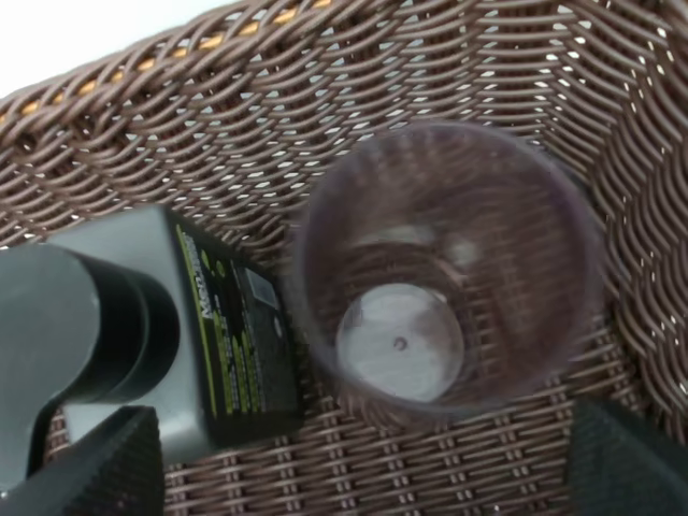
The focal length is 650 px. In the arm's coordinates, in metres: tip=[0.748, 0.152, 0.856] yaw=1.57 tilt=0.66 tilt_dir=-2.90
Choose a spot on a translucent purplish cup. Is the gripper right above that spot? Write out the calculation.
Translucent purplish cup: pixel (446, 270)
Going straight down, the gripper lands at: (418, 418)
Error right in the picture ≈ 0.013 m
Error up in the picture ≈ 0.055 m
Picture right, in the arm's axes = (cos(yaw), sin(yaw)) = (cos(1.57), sin(1.57)) = (0.001, 1.000)
Picture up, in the arm's axes = (-sin(yaw), cos(yaw)) = (-1.000, 0.001)
Move = error right × picture right + error up × picture up = 0.013 × (0.001, 1.000) + 0.055 × (-1.000, 0.001) = (-0.055, 0.013) m
Goal = tip + move = (0.748, 0.152) + (-0.055, 0.013) = (0.693, 0.165) m
Length of the move = √((-0.055)² + 0.013²) = 0.057 m
Lined up (within 0.02 m)? 0.057 ≥ 0.02, so no
